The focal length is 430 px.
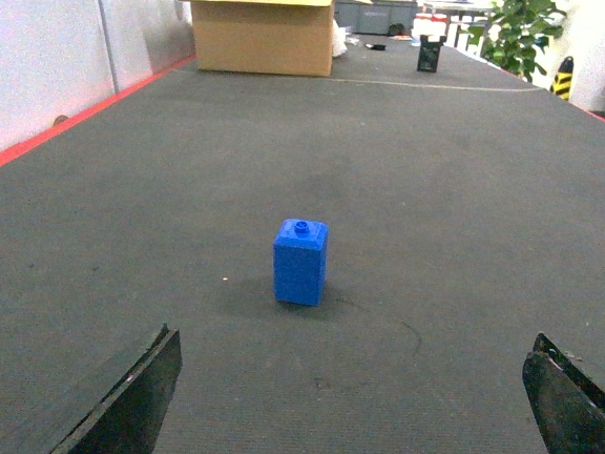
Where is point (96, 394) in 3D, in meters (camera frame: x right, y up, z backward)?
(-0.038, -0.031, -0.080)

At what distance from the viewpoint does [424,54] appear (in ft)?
5.181

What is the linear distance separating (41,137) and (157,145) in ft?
0.831

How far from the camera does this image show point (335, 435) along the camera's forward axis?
297 millimetres

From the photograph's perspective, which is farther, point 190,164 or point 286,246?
point 190,164

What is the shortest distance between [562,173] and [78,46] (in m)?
1.068

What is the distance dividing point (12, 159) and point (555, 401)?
0.892m

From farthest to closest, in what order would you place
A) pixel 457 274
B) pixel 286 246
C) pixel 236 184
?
pixel 236 184 → pixel 457 274 → pixel 286 246

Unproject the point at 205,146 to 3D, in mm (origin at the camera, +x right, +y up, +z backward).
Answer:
(-184, 153, -818)

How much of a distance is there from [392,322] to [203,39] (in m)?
1.288

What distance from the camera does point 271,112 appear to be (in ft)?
3.378

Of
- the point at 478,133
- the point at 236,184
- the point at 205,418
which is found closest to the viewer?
the point at 205,418

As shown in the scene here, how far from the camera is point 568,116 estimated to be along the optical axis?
108.8 cm

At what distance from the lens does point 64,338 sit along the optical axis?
379mm

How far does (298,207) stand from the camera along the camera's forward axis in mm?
601

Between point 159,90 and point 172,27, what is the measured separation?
18.88 inches

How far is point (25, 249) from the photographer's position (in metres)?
0.501

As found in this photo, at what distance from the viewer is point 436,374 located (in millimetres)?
344

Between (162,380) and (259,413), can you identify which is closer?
(162,380)

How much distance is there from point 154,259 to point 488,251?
0.396 metres

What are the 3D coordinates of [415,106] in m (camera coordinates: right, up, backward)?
(0.301, 0.321, -1.122)

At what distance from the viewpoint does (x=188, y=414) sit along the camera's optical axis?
31.3 cm

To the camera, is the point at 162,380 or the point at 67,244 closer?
the point at 162,380
